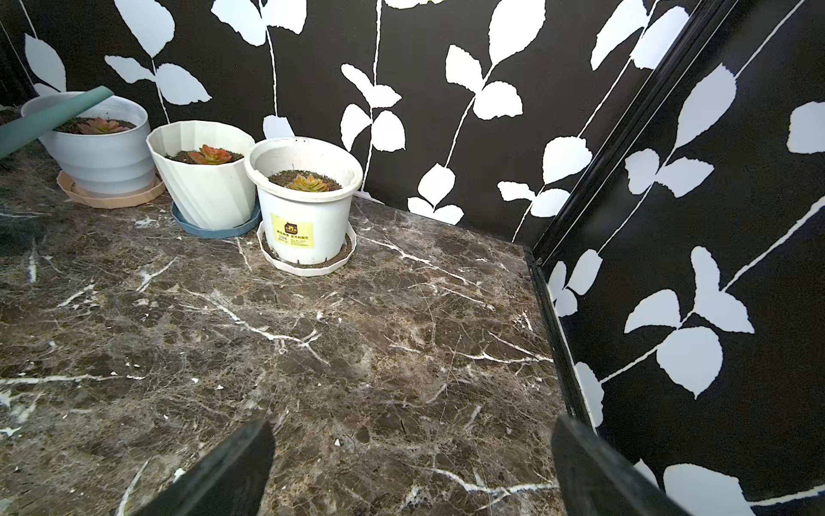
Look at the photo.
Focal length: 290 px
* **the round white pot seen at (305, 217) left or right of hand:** left
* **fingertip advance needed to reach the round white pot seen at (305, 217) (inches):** 13
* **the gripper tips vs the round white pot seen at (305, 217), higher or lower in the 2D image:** lower
